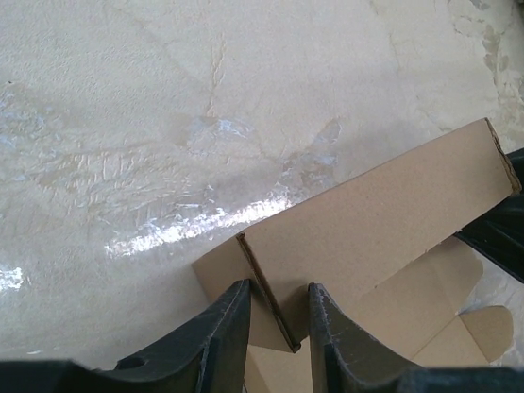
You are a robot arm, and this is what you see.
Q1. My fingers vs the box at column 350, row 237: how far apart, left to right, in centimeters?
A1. Right: 3.1 cm

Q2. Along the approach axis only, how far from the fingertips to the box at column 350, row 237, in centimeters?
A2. 2.5 cm

